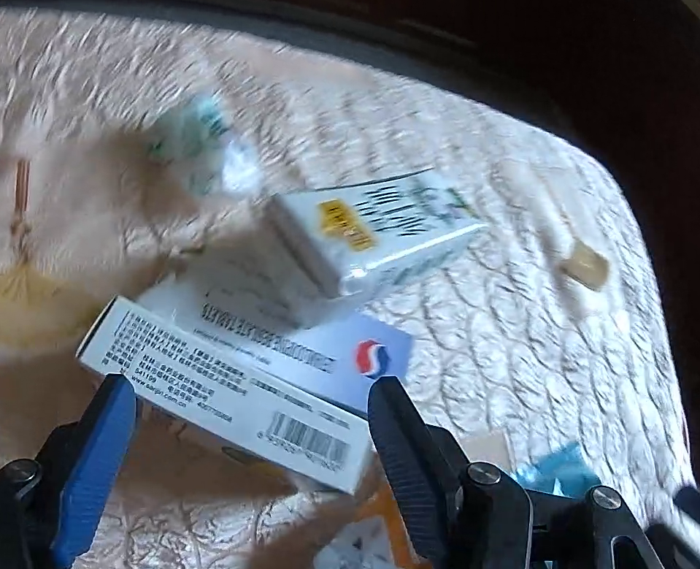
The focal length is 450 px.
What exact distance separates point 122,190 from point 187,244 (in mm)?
44

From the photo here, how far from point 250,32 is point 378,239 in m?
1.09

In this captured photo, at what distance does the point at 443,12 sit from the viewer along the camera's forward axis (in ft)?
3.68

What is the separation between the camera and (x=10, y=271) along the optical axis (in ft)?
0.51

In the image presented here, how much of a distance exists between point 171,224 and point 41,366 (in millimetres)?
89

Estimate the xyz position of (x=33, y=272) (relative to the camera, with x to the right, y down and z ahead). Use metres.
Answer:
(-0.135, -0.005, 0.159)

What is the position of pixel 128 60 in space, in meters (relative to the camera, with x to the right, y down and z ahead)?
(-0.127, -0.137, 0.223)

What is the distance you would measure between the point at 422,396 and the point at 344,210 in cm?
10.6

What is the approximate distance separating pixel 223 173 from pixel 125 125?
0.236 feet

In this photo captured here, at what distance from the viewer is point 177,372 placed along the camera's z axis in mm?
131

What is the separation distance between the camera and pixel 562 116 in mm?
1468

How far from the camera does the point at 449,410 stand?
228 millimetres

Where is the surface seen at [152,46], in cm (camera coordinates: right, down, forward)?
(-11.7, -15.1, 23.5)

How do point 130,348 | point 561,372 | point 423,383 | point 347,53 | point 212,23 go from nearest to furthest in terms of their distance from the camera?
point 130,348, point 423,383, point 561,372, point 212,23, point 347,53

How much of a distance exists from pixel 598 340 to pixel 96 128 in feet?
1.20

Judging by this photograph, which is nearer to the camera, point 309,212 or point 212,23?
point 309,212

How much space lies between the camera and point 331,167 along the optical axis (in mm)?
253

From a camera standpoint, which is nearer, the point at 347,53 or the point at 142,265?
the point at 142,265

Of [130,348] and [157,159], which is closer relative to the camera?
[130,348]

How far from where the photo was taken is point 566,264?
322mm

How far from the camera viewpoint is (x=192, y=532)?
15.2 cm

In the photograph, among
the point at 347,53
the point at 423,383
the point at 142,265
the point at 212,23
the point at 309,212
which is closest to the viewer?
the point at 309,212

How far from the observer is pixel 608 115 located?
49.85 inches
